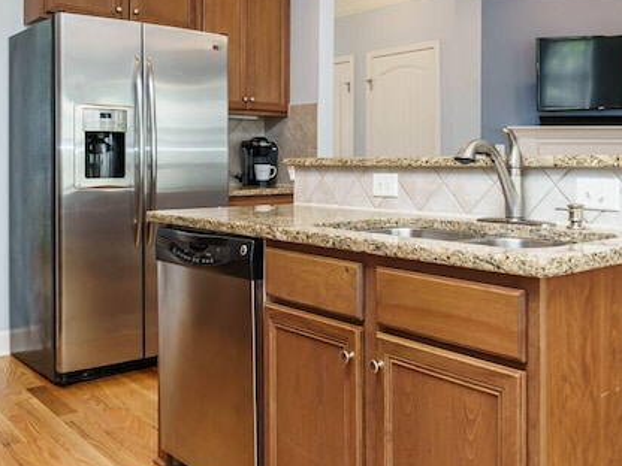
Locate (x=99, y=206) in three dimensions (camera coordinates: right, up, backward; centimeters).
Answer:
(-101, 13, -344)

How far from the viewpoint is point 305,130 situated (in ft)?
14.6

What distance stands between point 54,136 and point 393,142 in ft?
11.1

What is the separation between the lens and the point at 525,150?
586 cm

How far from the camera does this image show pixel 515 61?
19.2 ft

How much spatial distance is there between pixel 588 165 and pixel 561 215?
0.16 metres

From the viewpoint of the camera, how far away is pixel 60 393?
329cm

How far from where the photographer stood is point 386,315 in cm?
154

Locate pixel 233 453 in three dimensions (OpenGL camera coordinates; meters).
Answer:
(-0.22, -0.63, -2.05)

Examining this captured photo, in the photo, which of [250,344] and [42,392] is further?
[42,392]

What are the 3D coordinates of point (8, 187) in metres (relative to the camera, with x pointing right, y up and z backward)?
(-1.61, 0.25, -3.87)

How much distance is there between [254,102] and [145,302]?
149 centimetres

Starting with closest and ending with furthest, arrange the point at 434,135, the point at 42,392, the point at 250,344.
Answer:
the point at 250,344
the point at 42,392
the point at 434,135

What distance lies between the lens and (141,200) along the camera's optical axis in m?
3.53

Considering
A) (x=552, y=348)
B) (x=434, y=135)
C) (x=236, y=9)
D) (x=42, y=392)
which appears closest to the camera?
(x=552, y=348)

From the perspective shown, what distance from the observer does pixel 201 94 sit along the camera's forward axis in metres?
3.69

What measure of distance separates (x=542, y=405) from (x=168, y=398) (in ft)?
4.72

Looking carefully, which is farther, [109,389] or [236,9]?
[236,9]

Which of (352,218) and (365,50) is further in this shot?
(365,50)

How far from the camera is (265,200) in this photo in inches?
163

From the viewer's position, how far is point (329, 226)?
1932mm

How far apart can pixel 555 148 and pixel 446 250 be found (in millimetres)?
4832

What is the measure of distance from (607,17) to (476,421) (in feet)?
17.5
